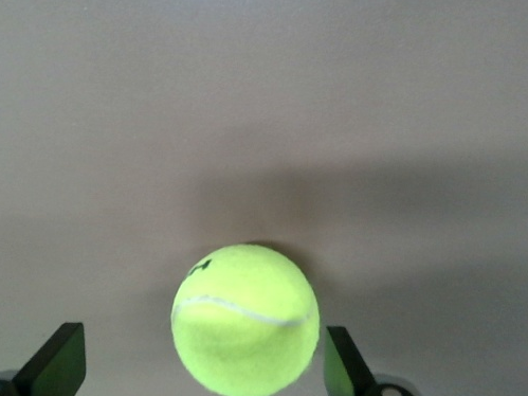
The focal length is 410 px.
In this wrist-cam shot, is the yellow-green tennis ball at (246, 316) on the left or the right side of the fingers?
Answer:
It's right for the yellow-green tennis ball at (246, 316).
